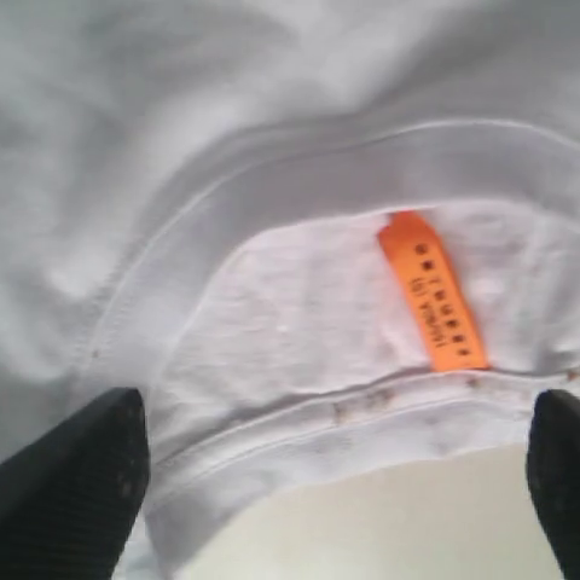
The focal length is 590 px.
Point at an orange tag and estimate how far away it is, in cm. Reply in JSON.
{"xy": [415, 250], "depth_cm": 14.0}
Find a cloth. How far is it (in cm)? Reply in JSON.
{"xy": [181, 172], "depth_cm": 13.6}
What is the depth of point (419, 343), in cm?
15.7
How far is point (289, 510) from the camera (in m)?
0.17
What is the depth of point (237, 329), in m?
0.15
